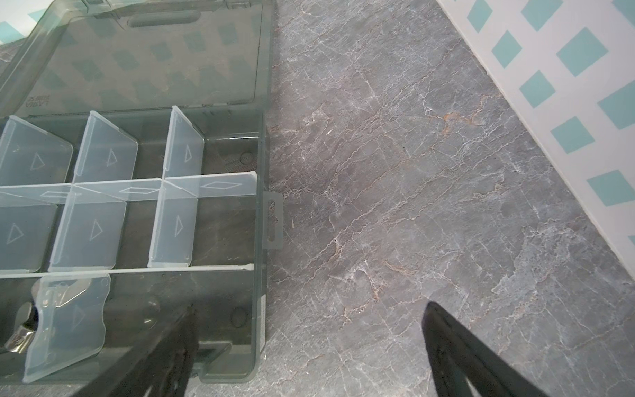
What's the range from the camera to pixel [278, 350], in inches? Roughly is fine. About 8 inches from the camera.
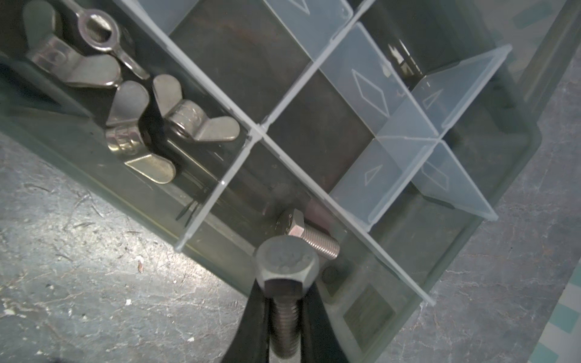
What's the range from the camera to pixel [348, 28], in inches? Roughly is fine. About 4 inches from the camera.
